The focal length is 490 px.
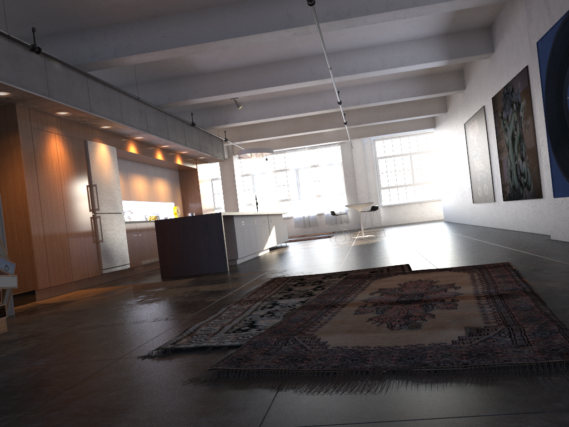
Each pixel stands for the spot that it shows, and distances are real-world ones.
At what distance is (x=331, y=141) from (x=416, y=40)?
29.5 feet

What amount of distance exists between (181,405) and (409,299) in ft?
6.39

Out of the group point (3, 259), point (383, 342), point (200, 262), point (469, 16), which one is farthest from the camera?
point (469, 16)

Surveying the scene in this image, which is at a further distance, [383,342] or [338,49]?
[338,49]

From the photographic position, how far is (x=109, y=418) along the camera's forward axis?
1946mm

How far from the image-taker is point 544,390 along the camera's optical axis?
1723 millimetres

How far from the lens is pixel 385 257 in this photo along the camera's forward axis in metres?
7.22

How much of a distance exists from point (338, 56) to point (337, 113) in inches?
229

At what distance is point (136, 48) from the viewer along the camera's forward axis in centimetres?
746

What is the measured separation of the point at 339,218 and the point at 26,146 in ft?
50.2

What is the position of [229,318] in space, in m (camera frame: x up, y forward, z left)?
(-0.70, 3.67, 0.57)

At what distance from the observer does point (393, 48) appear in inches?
385

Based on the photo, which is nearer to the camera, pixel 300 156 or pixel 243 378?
pixel 243 378

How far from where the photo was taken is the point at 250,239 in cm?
1010

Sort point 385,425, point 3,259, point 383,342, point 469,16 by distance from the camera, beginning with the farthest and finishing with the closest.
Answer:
point 469,16 > point 3,259 > point 383,342 > point 385,425

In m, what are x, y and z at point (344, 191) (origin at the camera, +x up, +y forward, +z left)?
(1.43, 21.46, -1.71)

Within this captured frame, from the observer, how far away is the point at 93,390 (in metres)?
2.34

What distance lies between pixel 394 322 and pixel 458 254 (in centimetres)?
382

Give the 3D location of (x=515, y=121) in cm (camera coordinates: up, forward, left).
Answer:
(182, 871, -371)

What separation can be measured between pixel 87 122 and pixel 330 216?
13.9m

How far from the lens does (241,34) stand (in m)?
7.25

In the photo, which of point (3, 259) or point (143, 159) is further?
point (143, 159)

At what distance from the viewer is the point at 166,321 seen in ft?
13.1
